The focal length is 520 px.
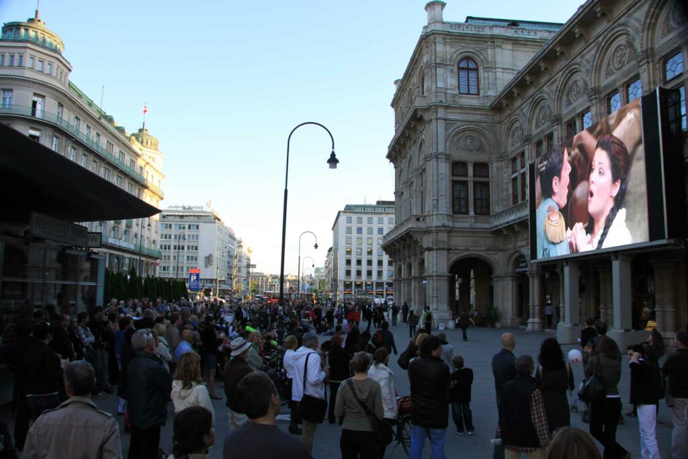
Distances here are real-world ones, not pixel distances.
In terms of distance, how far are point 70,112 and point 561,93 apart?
40.0m

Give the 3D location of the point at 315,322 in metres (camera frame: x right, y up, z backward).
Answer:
(-1.67, -5.42, -30.17)

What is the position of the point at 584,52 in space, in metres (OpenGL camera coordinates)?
(11.69, 8.61, -25.05)

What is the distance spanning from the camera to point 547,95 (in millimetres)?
29156

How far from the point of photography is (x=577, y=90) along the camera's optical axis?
86.0 ft

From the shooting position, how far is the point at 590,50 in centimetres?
2461

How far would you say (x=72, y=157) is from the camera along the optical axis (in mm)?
45969

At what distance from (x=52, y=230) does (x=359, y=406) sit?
9193 millimetres

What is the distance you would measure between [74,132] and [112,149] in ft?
38.3

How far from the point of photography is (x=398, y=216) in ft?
157

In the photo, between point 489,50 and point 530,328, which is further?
point 489,50

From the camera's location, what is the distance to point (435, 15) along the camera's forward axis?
36.9 meters

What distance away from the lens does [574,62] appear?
1026 inches

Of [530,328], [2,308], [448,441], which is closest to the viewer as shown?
[448,441]

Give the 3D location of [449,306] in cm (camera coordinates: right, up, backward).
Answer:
(736, -536, -3616)

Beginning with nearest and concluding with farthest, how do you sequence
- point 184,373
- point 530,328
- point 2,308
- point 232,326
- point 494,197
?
point 184,373
point 2,308
point 232,326
point 530,328
point 494,197

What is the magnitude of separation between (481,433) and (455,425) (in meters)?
0.66

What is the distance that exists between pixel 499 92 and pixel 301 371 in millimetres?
33197

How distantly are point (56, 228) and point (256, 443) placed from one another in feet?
34.9

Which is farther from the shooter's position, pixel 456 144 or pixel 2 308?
pixel 456 144

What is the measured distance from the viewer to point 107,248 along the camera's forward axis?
2170 inches

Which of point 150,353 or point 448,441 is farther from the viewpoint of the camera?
point 448,441

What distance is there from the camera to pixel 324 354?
10719mm
